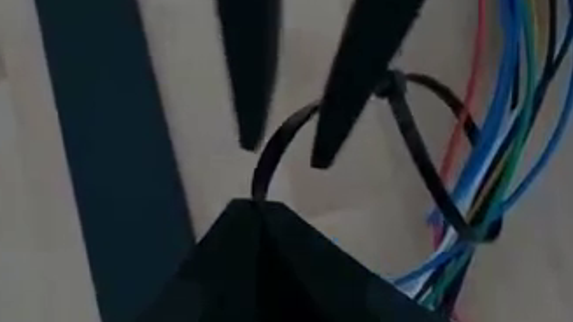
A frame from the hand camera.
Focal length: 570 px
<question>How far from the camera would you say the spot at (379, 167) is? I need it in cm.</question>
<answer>25.2 cm or so.</answer>
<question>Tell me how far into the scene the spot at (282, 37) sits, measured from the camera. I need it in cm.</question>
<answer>I'd estimate 26.1 cm.</answer>
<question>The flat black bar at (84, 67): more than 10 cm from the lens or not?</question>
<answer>Yes.</answer>
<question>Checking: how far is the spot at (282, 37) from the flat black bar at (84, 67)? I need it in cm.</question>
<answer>10.2 cm</answer>
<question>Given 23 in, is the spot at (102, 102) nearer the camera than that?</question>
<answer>Yes.</answer>
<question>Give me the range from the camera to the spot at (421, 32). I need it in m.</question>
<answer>It's roughly 0.252 m from the lens.</answer>
